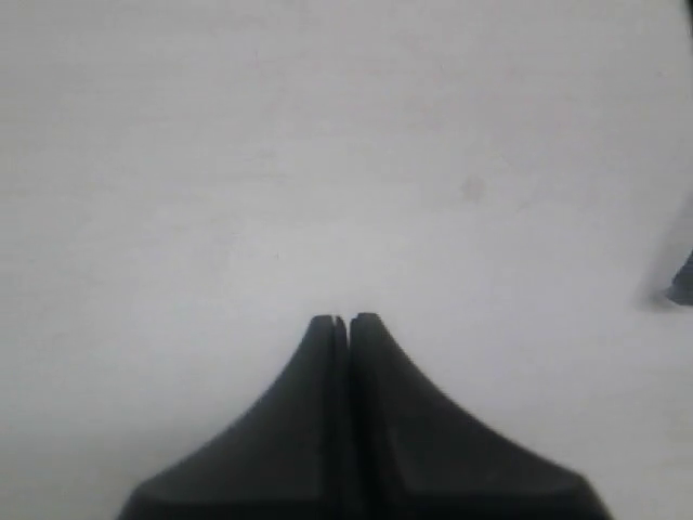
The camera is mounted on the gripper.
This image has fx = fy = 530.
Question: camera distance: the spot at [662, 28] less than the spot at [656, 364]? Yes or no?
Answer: No

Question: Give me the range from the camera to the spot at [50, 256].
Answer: 31.8 centimetres

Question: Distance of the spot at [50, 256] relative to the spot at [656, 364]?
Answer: 38.3 centimetres

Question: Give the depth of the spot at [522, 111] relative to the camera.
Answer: 37.5 centimetres

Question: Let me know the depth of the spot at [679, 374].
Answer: 34.8 centimetres

